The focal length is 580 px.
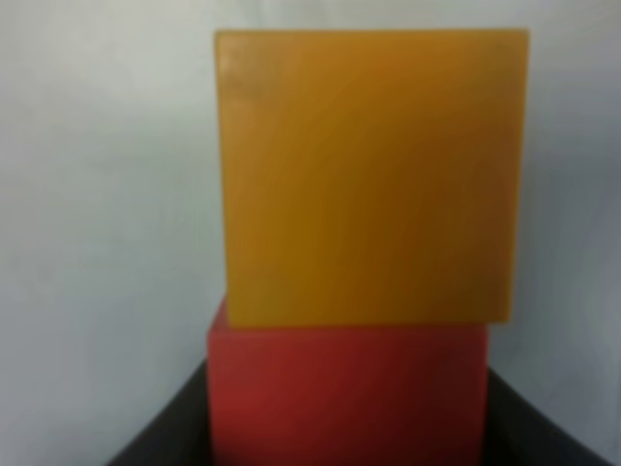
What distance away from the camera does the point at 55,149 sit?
0.406 feet

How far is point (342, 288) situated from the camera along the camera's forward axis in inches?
3.52

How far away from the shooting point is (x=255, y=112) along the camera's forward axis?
0.272 feet

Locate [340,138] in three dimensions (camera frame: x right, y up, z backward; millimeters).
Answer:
(5, 14, -84)

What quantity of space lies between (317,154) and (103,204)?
61mm

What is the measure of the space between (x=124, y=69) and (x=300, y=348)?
7.1 cm

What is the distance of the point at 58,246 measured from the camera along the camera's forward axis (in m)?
0.127

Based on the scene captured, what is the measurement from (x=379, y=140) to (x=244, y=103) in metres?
0.020

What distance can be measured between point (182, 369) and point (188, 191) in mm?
41

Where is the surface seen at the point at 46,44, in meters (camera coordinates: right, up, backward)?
(-0.053, 0.039, -0.120)

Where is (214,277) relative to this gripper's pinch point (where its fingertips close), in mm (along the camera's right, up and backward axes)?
(-25, 22, -10)

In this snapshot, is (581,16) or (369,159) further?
(581,16)

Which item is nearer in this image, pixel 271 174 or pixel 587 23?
pixel 271 174

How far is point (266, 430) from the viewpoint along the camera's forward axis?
9.4 cm

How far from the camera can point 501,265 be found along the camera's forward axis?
0.088 meters

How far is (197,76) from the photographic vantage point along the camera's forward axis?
0.399ft

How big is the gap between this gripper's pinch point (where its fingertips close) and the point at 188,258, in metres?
0.041

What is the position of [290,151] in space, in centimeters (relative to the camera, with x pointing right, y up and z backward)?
(-0.3, 1.2, -8.5)

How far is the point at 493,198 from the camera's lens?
0.086m

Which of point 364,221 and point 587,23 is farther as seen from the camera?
point 587,23

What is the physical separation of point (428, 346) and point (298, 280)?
0.023 meters

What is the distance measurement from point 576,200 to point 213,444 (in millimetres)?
91

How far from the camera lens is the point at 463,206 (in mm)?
86

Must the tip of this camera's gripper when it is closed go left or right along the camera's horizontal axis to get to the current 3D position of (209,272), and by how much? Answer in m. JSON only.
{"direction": "left", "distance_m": 0.027}
